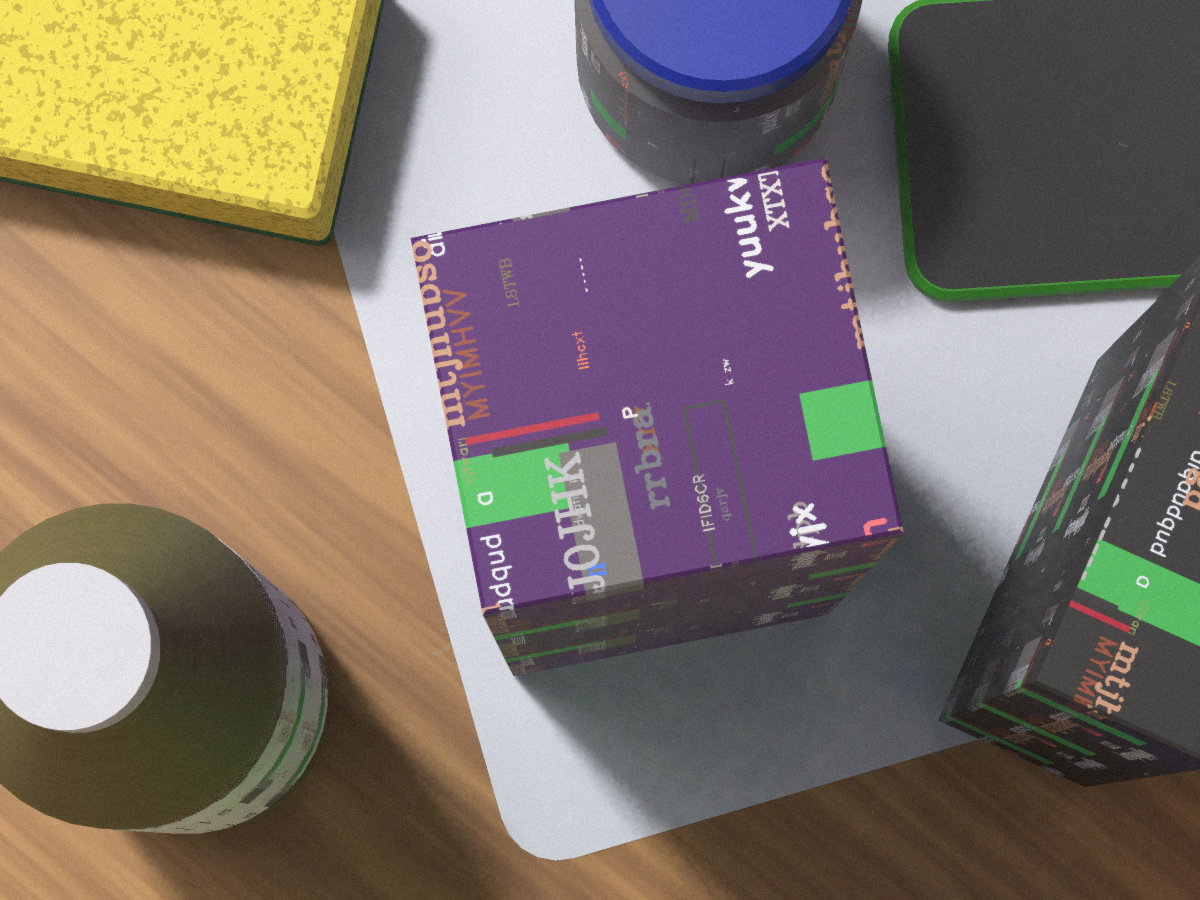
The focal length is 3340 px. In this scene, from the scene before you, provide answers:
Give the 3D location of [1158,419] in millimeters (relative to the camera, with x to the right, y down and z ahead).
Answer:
(104, -6, 621)

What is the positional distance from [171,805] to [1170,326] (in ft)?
0.709

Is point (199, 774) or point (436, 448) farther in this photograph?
point (436, 448)

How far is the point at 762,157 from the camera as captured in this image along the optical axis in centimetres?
77.4

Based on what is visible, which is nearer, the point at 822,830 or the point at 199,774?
the point at 199,774

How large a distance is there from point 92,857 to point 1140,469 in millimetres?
289

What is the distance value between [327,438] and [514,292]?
207 millimetres

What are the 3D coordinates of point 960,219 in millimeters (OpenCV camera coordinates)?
(86, -55, 793)

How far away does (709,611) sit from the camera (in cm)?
69.6

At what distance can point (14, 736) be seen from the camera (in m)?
0.632

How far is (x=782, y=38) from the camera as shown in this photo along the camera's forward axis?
708mm

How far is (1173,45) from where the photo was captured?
31.41 inches

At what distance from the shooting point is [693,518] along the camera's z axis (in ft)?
1.937

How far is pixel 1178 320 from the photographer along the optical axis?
644mm

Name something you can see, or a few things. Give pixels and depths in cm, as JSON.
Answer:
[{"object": "bottle", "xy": [152, 676], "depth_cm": 60.5}]

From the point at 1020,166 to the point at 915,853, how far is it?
6.48 inches

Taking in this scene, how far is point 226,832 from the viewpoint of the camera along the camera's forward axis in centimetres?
78.4

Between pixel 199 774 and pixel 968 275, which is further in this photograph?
pixel 968 275
